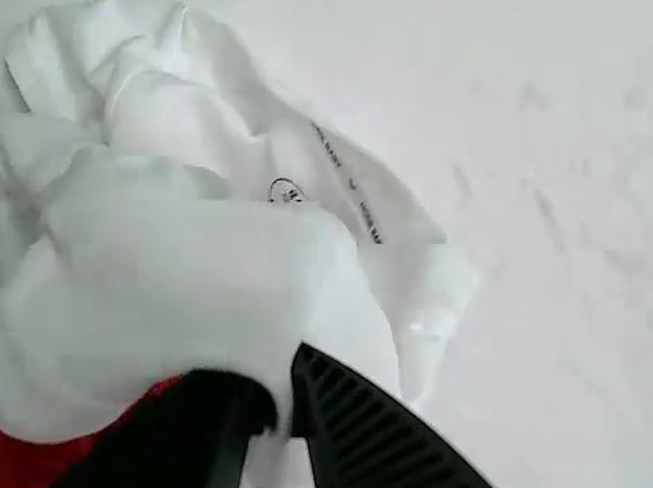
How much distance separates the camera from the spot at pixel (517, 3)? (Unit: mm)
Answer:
276
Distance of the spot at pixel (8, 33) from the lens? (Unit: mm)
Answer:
318
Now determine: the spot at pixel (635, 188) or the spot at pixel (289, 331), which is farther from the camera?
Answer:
spot at pixel (635, 188)
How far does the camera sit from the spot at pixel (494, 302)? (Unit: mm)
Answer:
279
